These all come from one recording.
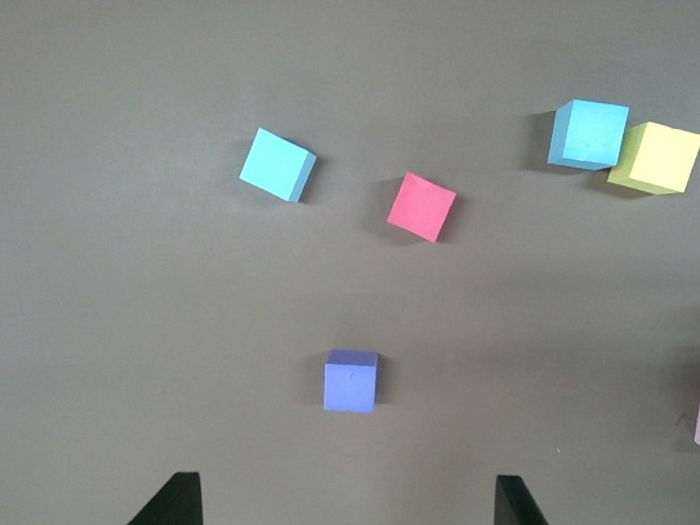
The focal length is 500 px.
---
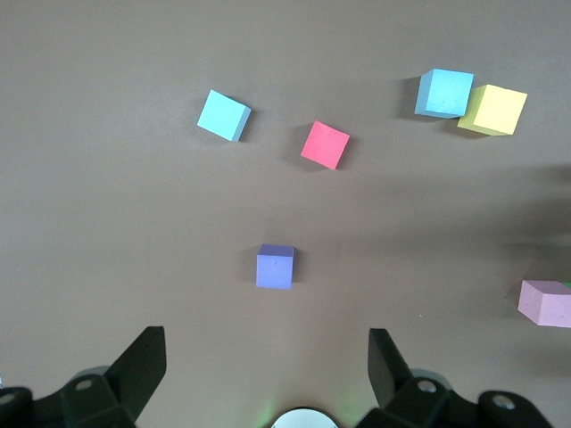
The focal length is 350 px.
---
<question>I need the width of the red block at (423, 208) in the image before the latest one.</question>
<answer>0.060 metres.</answer>
